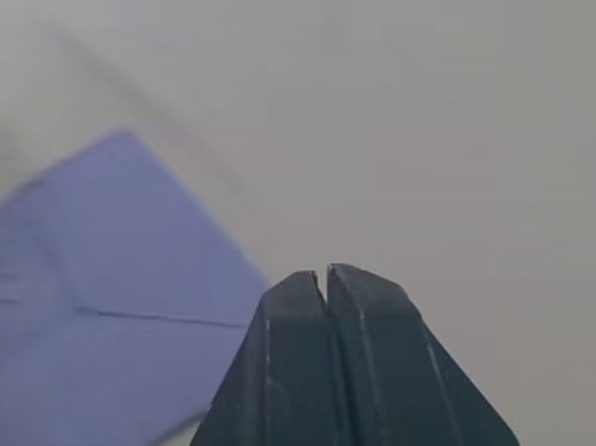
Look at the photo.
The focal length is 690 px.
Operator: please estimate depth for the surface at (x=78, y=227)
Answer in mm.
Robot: 144 mm
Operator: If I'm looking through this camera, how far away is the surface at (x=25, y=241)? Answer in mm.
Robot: 142 mm
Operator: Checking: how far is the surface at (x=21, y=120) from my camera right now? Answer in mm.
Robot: 170 mm
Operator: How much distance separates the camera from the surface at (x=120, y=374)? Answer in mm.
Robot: 118 mm
